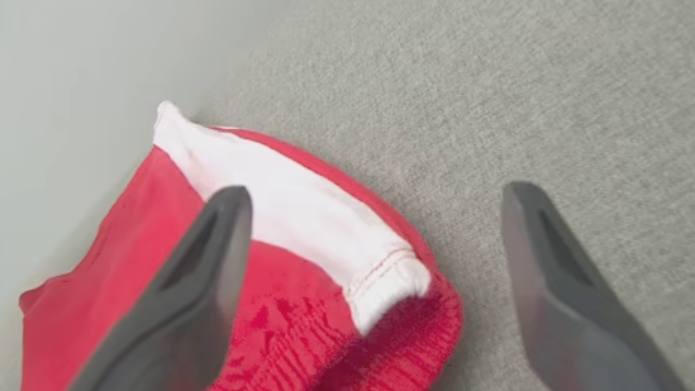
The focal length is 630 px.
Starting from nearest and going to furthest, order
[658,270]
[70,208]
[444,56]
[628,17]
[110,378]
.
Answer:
[110,378], [658,270], [628,17], [444,56], [70,208]

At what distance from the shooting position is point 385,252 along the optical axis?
0.634 feet

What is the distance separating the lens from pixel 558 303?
0.273 ft

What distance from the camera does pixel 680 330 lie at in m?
0.141

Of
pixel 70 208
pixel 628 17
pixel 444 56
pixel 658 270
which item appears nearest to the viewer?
pixel 658 270

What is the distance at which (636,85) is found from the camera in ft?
0.586

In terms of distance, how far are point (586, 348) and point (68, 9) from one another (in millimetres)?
756

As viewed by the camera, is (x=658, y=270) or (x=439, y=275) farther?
(x=439, y=275)

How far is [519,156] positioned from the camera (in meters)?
0.202

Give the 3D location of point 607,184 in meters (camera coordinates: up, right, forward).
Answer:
(0.003, 0.072, 0.172)

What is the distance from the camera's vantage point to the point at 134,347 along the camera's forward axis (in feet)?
0.250

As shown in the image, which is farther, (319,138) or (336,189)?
(319,138)

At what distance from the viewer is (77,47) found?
74.9 cm

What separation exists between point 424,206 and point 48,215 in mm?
900

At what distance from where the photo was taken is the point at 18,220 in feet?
3.247

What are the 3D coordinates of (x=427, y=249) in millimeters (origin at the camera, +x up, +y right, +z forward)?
(-18, 26, 204)

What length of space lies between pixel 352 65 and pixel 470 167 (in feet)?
0.419

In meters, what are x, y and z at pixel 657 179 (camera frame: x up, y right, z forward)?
(0.004, 0.081, 0.161)

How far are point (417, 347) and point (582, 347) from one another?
0.108 metres

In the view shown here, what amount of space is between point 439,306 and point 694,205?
0.075 metres

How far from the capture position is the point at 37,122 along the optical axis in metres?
0.837

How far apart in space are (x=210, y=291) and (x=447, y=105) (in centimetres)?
17.6
